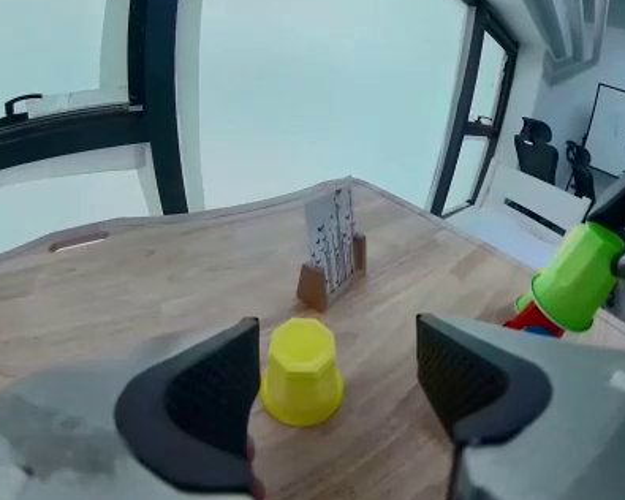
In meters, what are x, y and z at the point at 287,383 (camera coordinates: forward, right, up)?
(0.167, -0.019, -0.096)

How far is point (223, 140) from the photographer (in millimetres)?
721

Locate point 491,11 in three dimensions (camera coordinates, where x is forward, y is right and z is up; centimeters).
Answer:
(82.2, 118.8, 152.6)

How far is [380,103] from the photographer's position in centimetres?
94.6

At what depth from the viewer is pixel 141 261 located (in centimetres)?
33.8

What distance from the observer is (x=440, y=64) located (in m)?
0.980

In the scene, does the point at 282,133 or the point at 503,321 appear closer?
the point at 503,321

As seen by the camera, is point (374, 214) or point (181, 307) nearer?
point (181, 307)

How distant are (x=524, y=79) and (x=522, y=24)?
0.569 metres

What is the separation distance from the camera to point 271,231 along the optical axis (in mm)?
430

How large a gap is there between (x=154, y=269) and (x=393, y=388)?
0.342 m

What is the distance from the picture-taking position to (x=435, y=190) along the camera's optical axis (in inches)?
61.37

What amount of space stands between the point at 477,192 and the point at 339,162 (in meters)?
1.789

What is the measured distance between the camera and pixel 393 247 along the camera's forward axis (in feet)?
1.339

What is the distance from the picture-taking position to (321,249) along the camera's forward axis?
27.4cm

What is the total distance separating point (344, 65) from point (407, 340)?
3.166 ft

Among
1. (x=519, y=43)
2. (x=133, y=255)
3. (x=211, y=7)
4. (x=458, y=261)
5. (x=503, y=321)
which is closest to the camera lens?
(x=503, y=321)

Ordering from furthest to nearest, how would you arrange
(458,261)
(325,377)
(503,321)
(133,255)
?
1. (458,261)
2. (133,255)
3. (503,321)
4. (325,377)

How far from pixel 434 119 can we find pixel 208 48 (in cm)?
129.1

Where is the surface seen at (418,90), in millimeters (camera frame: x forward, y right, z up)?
(1013, 567, 836)

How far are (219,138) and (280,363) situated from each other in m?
0.758

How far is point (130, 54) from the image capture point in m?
0.386

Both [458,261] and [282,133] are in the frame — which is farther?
[282,133]
